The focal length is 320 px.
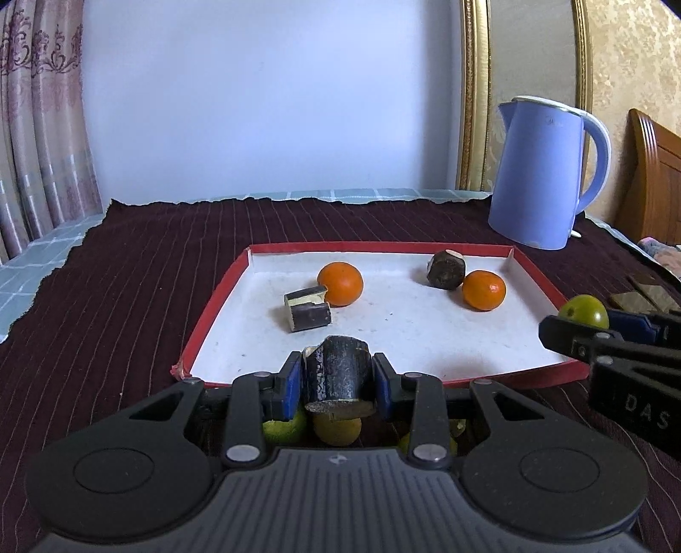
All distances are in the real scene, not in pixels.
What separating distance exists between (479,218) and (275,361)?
44.4 centimetres

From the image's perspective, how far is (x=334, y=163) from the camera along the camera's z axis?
85.1 centimetres

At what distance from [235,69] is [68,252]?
2.100 feet

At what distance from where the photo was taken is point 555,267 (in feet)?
1.22

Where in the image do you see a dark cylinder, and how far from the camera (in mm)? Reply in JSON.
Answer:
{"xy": [338, 374], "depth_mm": 127}

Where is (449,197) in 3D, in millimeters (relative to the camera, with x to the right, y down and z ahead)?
(238, -186, 639)

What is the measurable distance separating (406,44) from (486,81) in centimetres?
23.5

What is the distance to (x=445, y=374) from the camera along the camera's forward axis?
0.23 metres

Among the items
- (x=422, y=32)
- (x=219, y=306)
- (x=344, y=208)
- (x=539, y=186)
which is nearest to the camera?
(x=219, y=306)

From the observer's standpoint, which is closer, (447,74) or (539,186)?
(539,186)

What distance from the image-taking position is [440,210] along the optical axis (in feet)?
1.74

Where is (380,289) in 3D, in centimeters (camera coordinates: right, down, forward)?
(4.3, 0.6, 32.5)

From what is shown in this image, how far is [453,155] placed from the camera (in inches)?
29.88

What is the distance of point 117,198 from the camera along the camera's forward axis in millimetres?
906

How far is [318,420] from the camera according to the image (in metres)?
0.17

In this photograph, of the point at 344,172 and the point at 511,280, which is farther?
the point at 344,172

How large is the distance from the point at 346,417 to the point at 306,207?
0.46m

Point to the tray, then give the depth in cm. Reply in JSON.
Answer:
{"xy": [212, 323], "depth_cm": 24.7}

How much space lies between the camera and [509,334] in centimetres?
26.0
